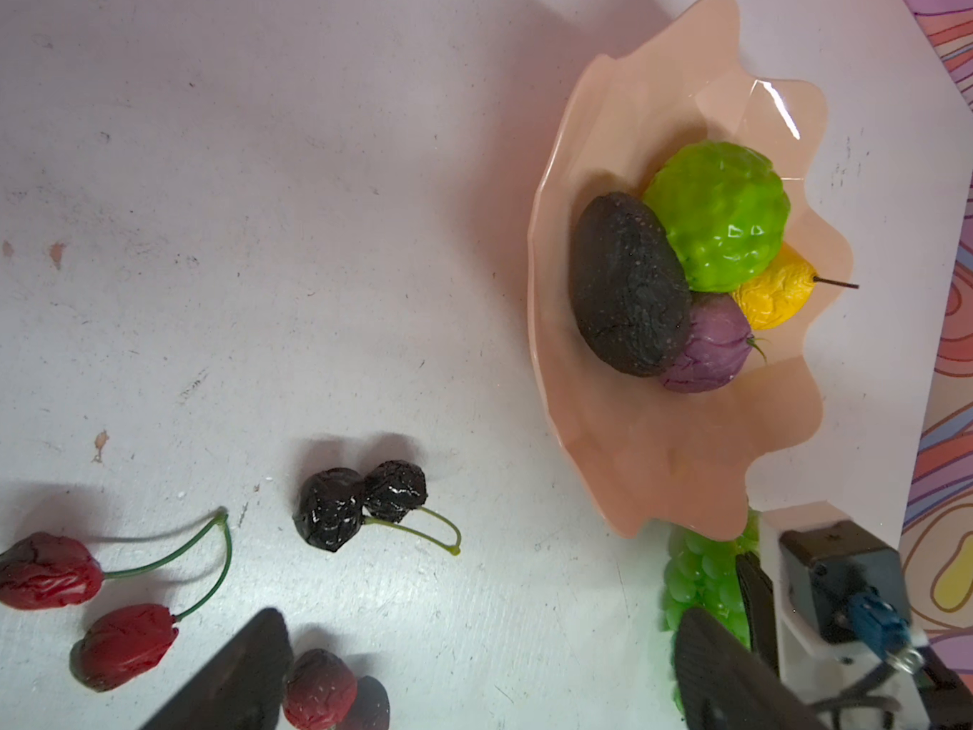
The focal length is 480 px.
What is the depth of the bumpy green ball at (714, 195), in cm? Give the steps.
Actual span ≈ 7.1 cm
Opposite edges: (688, 146), (757, 273)
Span in pixels = √((757 - 688)² + (273 - 146)²) = 145 px
Depth = focal length × actual span / span in pixels = 480 × 7.1 / 145 = 23.5 cm
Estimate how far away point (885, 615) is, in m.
0.162
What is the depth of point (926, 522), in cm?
60.6
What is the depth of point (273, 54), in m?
0.190
